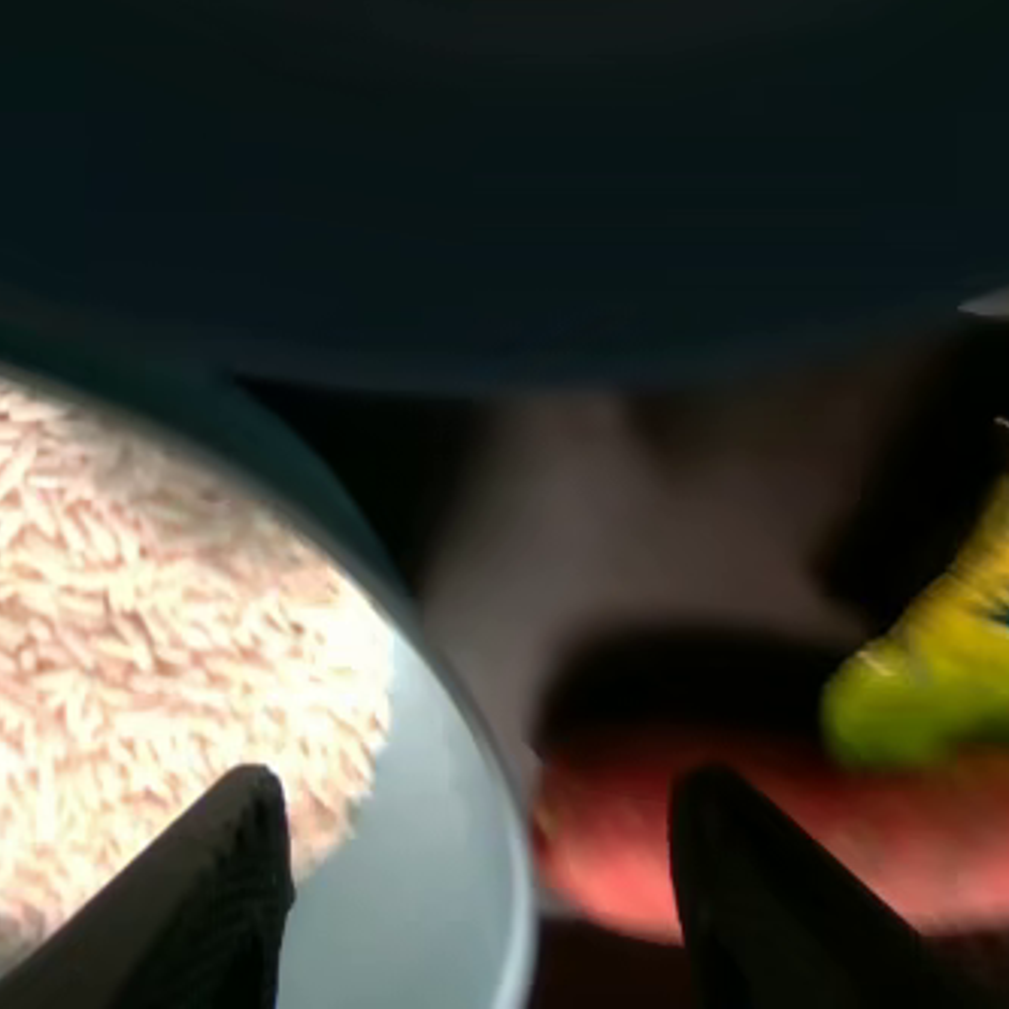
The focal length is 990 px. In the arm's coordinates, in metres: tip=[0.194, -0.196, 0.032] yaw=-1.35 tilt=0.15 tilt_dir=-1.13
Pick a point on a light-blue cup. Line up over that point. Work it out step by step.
Light-blue cup: at (407, 934)
Where the gripper would land: (428, 589)
Offset right in the image ≈ -0.005 m
Offset up in the image ≈ -0.041 m
Image right, in the arm's axes = (cos(yaw), sin(yaw)) = (cos(-1.35), sin(-1.35)) = (0.219, -0.976)
Image up, in the arm's axes = (-sin(yaw), cos(yaw)) = (0.976, 0.219)
Move = offset right × image right + offset up × image up = -0.005 × (0.219, -0.976) + (-0.041) × (0.976, 0.219) = (-0.041, -0.004) m
Goal = tip + move = (0.194, -0.196) + (-0.041, -0.004) = (0.153, -0.200) m
Length of the move = √((-0.041)² + (-0.004)²) = 0.041 m
Already lined up (within 0.02 m)? 0.041 ≥ 0.02, so no
